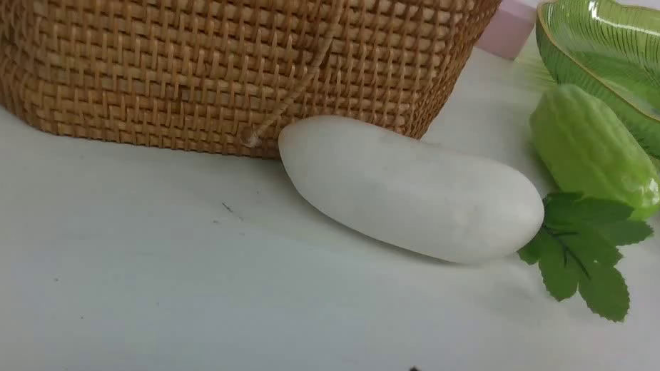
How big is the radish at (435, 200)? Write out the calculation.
Physical size ≈ 12.6 cm
Edge pixels: (280, 155), (537, 230)
Apparent size = √((537 − 280)² + (230 − 155)²) = 268 px
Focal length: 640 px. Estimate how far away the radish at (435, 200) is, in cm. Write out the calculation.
Depth = focal length × physical size ÷ apparent size = 640 × 12.6 ÷ 268 = 30.1 cm
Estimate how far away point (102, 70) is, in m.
0.29
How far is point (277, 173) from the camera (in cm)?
34.3
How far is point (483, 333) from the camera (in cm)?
30.3
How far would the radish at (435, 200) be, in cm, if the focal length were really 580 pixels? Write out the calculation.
Depth = focal length × physical size ÷ apparent size = 580 × 12.6 ÷ 268 = 27.3 cm
